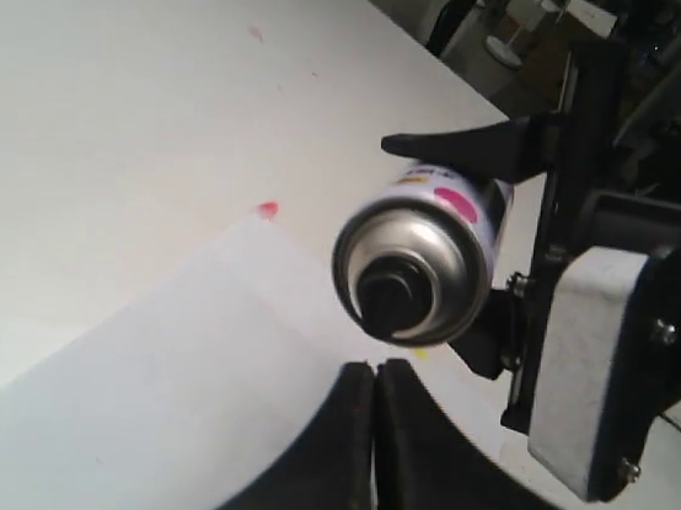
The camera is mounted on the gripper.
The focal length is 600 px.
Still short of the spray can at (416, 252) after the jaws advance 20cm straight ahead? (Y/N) N
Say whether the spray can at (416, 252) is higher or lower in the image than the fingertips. higher
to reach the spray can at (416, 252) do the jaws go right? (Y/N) Y
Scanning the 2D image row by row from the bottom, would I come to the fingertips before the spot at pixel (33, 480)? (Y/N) N
